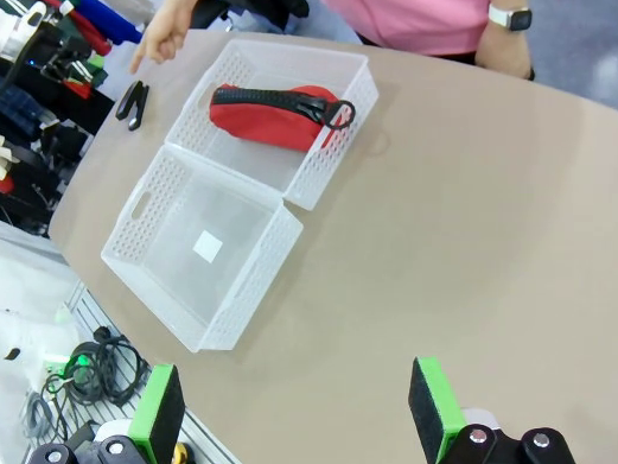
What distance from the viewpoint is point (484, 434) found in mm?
93

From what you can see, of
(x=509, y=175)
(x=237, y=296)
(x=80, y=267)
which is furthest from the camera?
(x=80, y=267)

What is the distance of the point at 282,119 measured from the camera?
0.571m

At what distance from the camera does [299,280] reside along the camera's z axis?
0.539 m

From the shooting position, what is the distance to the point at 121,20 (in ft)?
5.669

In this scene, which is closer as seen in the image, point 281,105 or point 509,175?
point 509,175

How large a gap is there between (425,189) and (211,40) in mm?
607

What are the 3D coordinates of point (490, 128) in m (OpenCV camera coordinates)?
(0.220, -0.126, 0.481)

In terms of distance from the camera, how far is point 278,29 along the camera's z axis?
2.134 meters

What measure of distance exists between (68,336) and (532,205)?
1002 millimetres

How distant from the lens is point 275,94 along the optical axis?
53.2cm

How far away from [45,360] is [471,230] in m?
0.922

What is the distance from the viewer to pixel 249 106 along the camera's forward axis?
0.575 m

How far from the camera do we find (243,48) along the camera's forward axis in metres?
0.674

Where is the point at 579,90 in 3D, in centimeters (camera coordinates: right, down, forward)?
(100.4, -52.9, 132.0)

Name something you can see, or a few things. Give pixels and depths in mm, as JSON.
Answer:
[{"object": "labelled basket", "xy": [260, 277], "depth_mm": 528}]

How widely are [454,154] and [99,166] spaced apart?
0.774 m

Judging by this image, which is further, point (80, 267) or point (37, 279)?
point (37, 279)
